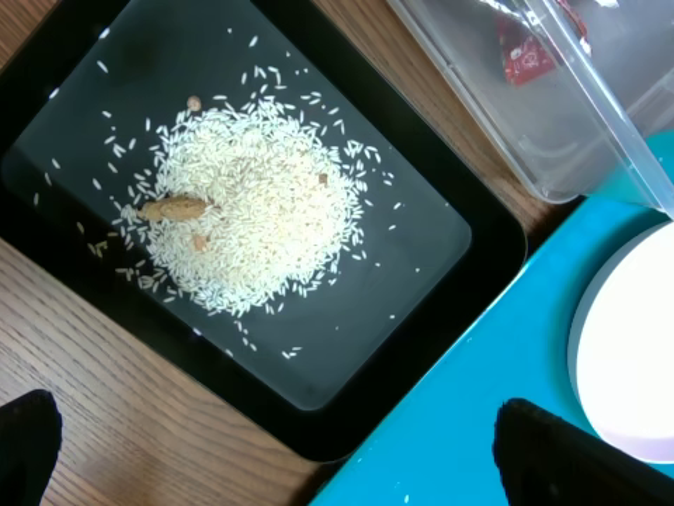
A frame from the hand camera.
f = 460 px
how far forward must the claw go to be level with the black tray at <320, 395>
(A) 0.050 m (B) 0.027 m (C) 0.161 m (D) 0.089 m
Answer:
C
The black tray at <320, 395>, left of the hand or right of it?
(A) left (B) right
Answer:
B
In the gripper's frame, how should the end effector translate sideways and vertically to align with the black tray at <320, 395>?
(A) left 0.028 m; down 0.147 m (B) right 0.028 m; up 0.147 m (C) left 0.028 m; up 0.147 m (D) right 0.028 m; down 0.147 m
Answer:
D
